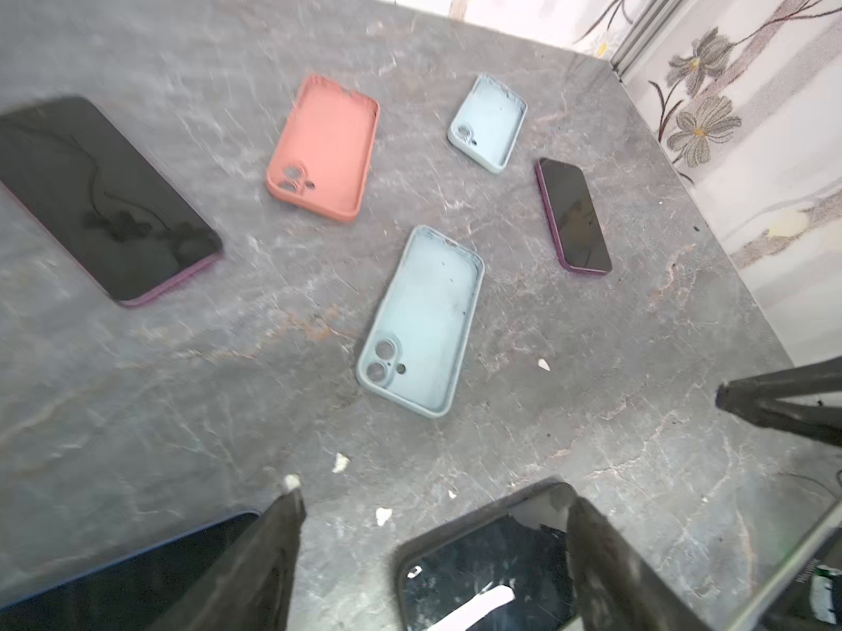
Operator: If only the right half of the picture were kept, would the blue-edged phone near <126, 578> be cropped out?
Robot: yes
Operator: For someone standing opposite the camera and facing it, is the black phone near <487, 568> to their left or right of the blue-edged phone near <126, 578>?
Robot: left
